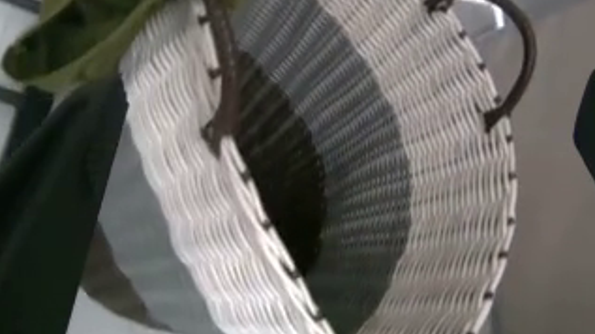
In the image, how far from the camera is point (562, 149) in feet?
4.039

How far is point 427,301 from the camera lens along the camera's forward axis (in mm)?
593

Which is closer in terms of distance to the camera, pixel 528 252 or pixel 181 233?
pixel 181 233

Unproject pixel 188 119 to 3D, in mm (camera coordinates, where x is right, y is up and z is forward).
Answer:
(-80, 36, 455)

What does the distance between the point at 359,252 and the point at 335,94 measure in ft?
0.671

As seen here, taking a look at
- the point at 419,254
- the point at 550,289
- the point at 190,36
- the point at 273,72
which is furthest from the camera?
the point at 550,289

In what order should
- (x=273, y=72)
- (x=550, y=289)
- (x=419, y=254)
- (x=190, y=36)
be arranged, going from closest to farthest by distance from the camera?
(x=190, y=36) → (x=419, y=254) → (x=273, y=72) → (x=550, y=289)

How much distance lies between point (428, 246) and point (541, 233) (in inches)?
26.48

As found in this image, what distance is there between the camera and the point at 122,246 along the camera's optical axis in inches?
24.80

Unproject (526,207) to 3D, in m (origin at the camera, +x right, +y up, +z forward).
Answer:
(0.472, -0.081, 1.265)

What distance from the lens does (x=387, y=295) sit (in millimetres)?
648

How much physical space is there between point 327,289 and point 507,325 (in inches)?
25.09

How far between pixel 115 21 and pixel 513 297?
40.48 inches

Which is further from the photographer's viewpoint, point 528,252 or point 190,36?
point 528,252

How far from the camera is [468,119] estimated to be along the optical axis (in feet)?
2.122

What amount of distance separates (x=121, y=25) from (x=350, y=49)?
363mm

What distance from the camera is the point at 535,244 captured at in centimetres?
122.1

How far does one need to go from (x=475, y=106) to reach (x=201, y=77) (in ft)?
1.085

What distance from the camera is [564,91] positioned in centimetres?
126.5

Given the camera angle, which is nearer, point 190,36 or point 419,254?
point 190,36

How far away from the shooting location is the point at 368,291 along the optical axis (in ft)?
2.208

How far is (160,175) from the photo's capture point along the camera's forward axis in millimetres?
514

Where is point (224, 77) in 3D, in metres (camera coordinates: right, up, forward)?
(-0.049, 0.061, 0.411)
